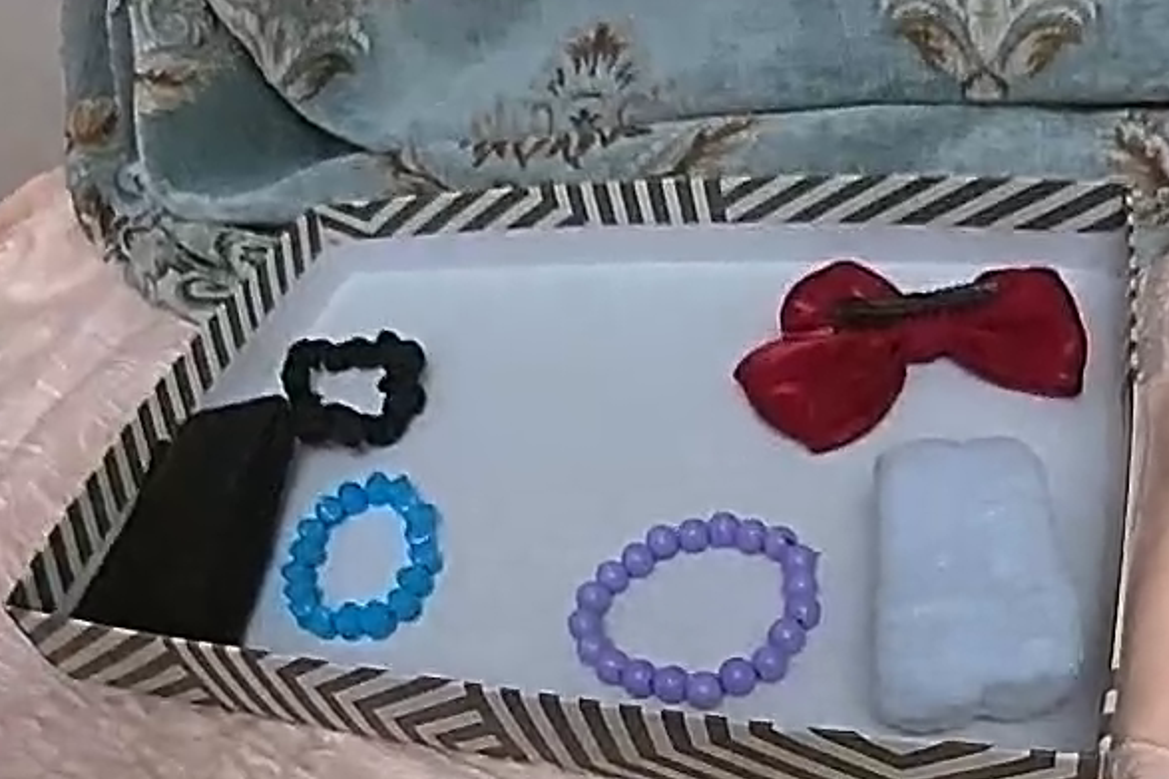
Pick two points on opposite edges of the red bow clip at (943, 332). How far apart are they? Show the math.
Real size ≈ 11.0 cm
Opposite edges: (738, 378), (1074, 303)
Apparent size = √((1074 - 738)² + (378 - 303)²) = 344 px
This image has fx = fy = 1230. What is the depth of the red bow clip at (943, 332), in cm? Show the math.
Depth = focal length × real size / apparent size = 1230 × 11.0 / 344 = 39.3 cm
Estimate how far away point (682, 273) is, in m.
0.451
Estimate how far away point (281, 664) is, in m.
0.316
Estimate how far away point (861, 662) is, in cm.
31.2
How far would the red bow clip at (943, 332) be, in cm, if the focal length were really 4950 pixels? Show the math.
Depth = focal length × real size / apparent size = 4950 × 11.0 / 344 = 158.3 cm
